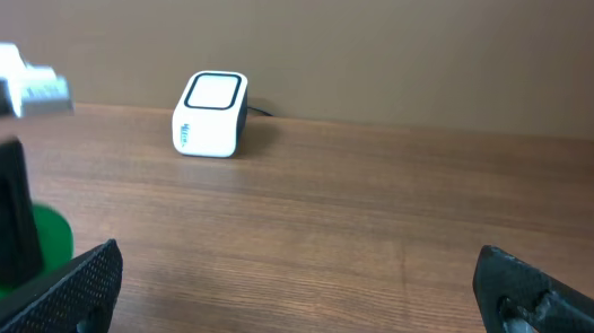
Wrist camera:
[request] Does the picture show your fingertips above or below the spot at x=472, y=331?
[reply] above
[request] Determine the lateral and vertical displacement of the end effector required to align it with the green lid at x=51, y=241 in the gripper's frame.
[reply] left by 5.8 in and down by 3.1 in
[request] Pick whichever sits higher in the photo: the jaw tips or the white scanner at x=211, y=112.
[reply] the white scanner at x=211, y=112
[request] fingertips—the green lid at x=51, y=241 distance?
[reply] 7.6 in
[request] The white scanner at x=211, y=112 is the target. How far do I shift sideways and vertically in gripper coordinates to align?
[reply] left by 4.7 in and down by 4.5 in
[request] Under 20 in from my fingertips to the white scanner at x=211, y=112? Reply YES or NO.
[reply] YES
